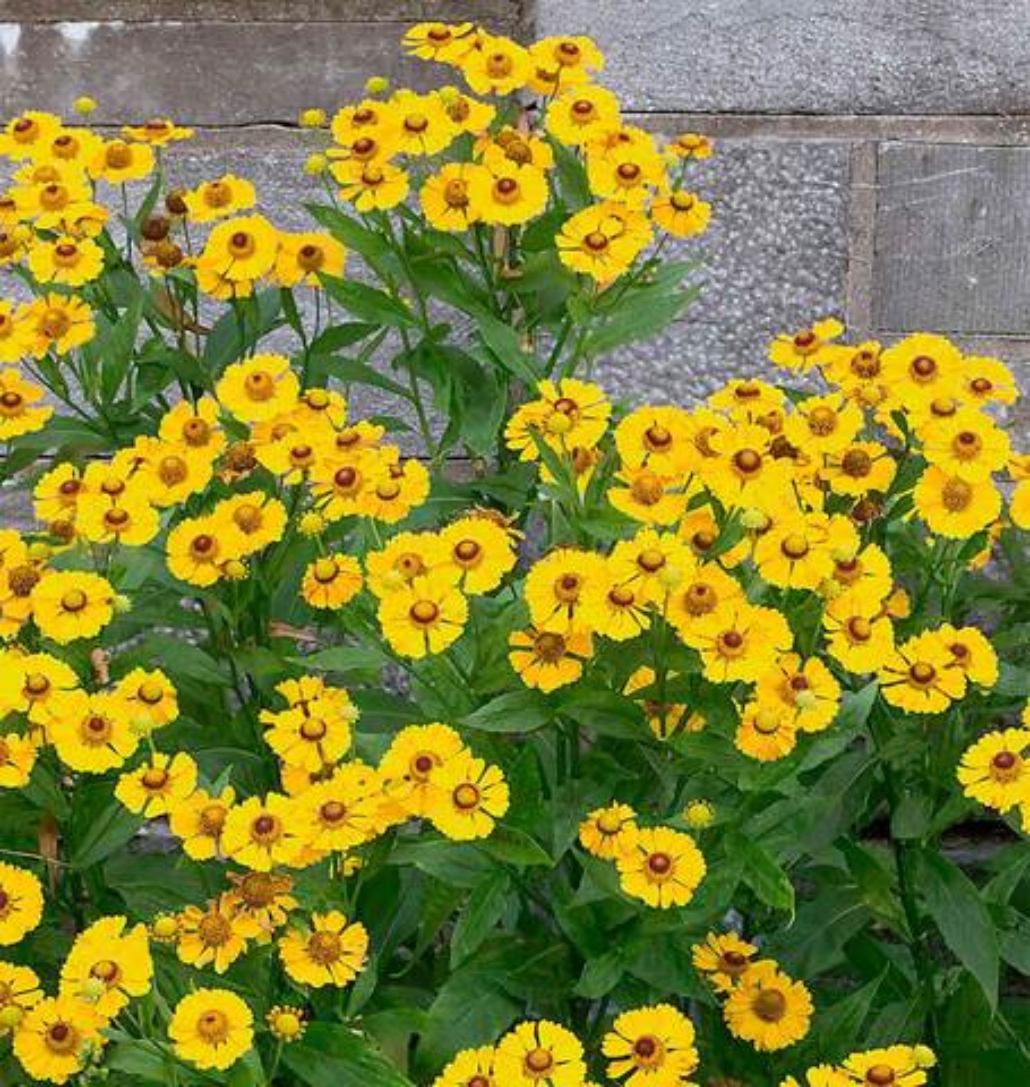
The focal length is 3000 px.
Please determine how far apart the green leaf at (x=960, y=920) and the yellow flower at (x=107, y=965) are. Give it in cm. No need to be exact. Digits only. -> 55
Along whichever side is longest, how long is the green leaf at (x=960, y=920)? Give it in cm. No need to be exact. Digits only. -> 10
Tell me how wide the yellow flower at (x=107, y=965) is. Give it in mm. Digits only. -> 50
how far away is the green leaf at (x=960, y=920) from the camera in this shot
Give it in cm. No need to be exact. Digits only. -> 187
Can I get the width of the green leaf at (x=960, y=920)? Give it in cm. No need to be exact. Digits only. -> 3
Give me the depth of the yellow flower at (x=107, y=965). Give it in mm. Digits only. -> 1644
